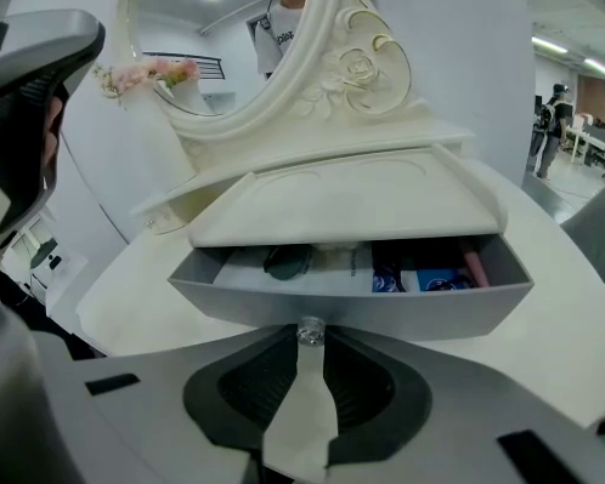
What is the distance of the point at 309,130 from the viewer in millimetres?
312

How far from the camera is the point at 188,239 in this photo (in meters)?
0.155

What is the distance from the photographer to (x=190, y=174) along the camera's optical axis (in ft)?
1.208

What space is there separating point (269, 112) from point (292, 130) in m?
0.055

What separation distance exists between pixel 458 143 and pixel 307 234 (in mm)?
224

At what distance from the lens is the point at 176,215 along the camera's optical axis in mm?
388

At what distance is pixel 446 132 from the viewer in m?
0.169

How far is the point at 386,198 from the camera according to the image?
4.85 inches

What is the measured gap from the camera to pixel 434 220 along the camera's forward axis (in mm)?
92

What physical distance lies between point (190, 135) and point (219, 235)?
34.9 centimetres

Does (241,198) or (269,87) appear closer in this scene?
(241,198)

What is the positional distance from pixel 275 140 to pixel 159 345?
1.240 ft

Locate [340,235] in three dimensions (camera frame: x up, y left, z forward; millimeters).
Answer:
(4, -23, 110)

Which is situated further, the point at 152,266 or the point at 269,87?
the point at 152,266

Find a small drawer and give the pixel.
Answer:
(355,306)

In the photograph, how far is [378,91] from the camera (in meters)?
0.234

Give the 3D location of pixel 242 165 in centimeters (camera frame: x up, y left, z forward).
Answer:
(13.0, 10.4, 29.4)

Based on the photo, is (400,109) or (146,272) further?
(146,272)
